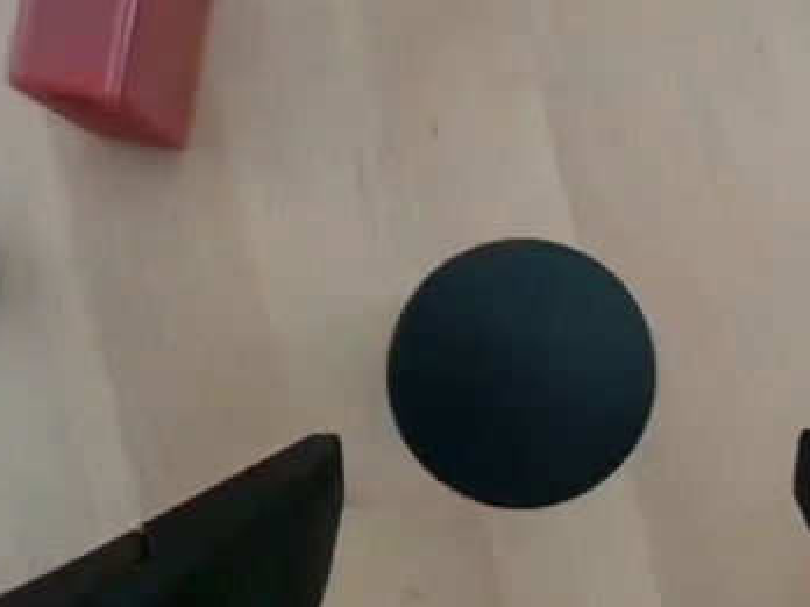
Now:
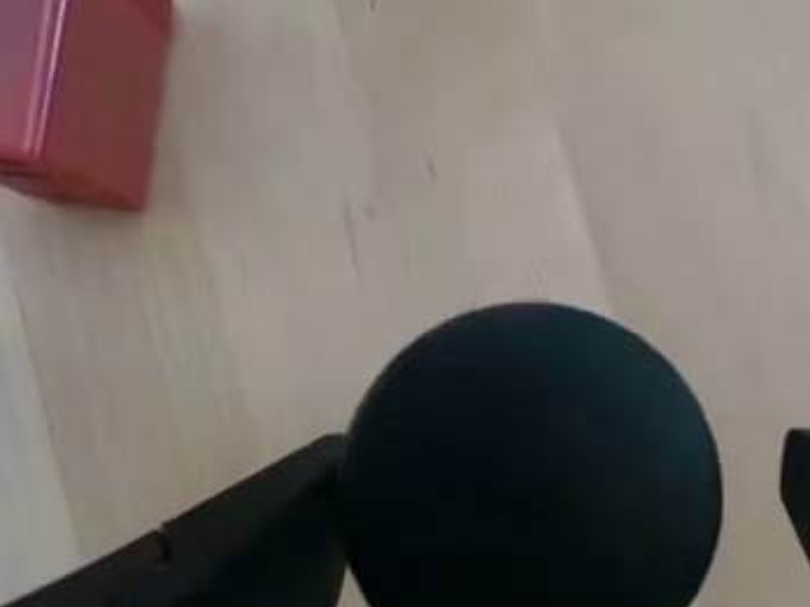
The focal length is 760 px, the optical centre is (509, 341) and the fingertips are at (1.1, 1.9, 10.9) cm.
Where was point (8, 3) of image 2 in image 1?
out of view
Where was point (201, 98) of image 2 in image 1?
[235, 53]
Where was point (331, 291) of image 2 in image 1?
[343, 224]
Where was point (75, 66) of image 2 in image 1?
[145, 25]
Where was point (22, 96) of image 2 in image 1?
[105, 50]
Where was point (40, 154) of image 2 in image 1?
[119, 97]
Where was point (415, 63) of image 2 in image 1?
[422, 34]
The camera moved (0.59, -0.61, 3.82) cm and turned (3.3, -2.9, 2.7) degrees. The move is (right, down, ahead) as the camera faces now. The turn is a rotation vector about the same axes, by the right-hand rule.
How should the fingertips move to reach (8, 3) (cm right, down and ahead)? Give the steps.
Same point in image 1: out of view, so can't triangulate
Depth ≈ 14.5 cm
Right of the camera ≈ -9.7 cm
Down from the camera ≈ -6.6 cm
Offset = (right, down, depth) - fingertips = (-9.7, -6.6, 14.5) - (1.1, 1.9, 10.9) = (-10.8, -8.5, 3.6) cm
Would the fingertips close on that exact spot? no
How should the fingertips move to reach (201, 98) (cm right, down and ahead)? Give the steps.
Same point in image 1: (235, 53)
Lens distortion: small
Without the rotation = (235, 53) rotated by (-3.3, 2.9, -2.7) degrees = (271, 118)
Shift in x = 271 - 201 = 70 px
Pixels from centre = 271 - 509 = -238 px
Depth = (focal length × move right - pixels from centre × move ahead) / shift = (760 × 0.59 - (-238) × 3.82) / 70 = (448.4 - (-909.16)) / 70 = 1357.56 / 70 = 19.4 cm
Right of the camera = (x - centre x) × depth / focal length = (201 - 509) × 19.4 / 760 = -7.9 cm
Down from the camera = (y - centre y) × depth / focal length = (98 - 341) × 19.4 / 760 = -6.2 cm
Offset = (right, down, depth) - fingertips = (-7.9, -6.2, 19.4) - (1.1, 1.9, 10.9) = (-9.0, -8.1, 8.5) cm
Would the fingertips close on that exact spot? no
